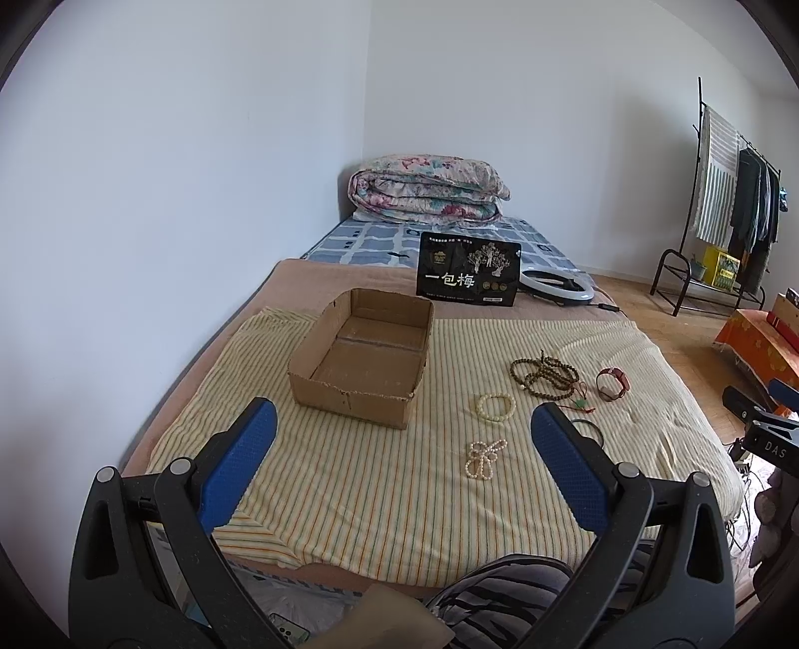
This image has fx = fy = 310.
The cardboard box near (359, 363) measures 19.0 centimeters across.
The width across the black snack bag works out to 15.0 centimeters.
A ruler laid along the black snack bag would read about 23.4 centimeters.
